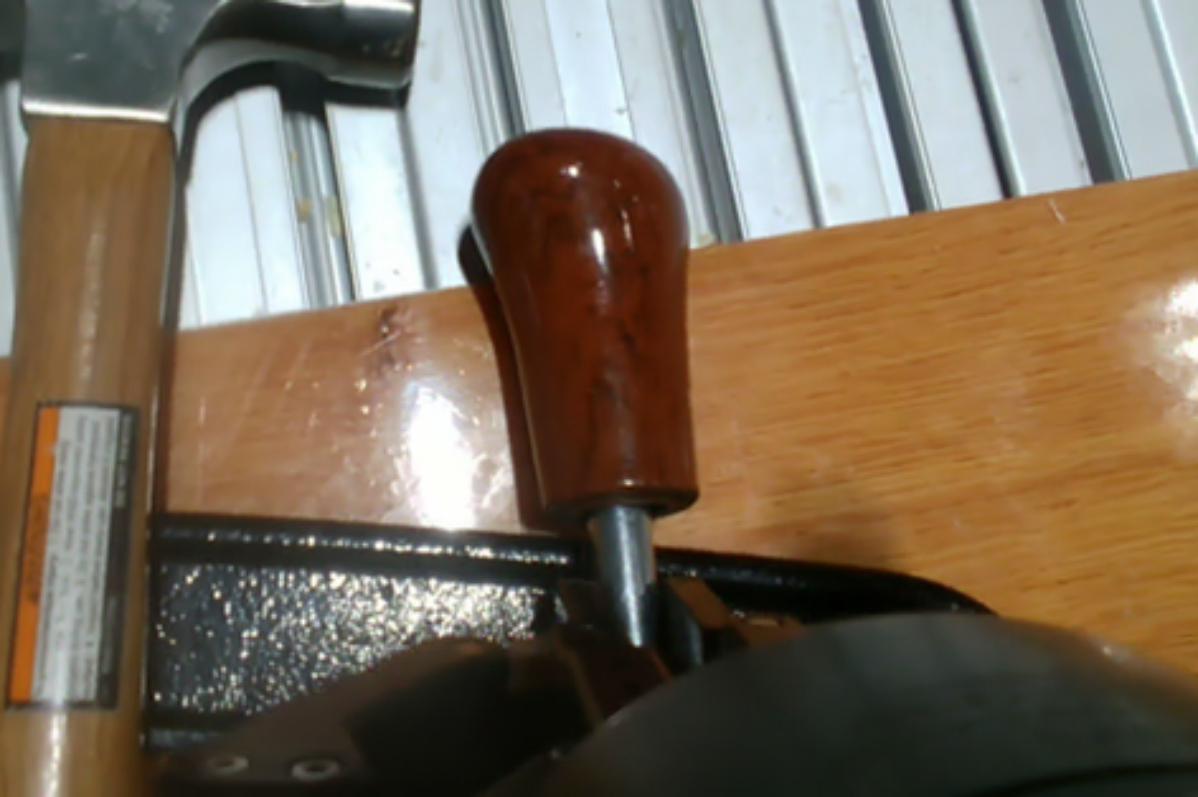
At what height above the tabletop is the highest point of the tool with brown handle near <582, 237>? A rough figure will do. Approx. 68 millimeters
